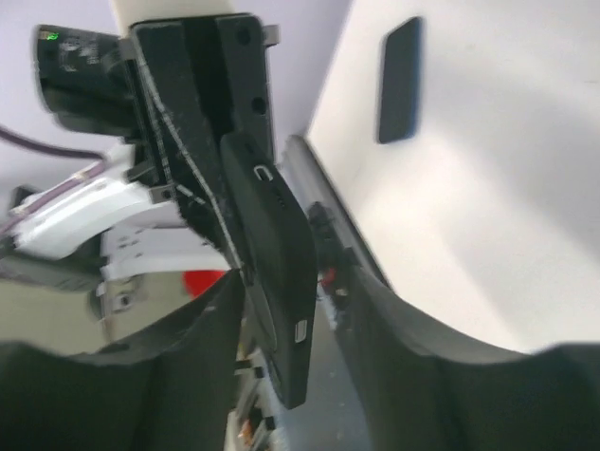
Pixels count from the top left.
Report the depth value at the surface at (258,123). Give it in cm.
It's 17.7 cm away.
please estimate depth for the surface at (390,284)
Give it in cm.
It's 47.5 cm away.
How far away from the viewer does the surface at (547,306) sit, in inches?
I'd say 11.5 in.
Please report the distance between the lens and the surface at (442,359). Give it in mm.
Estimated at 60 mm.
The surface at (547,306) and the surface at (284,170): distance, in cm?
Straight line: 60.4 cm.
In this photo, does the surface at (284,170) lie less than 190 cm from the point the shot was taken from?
Yes.
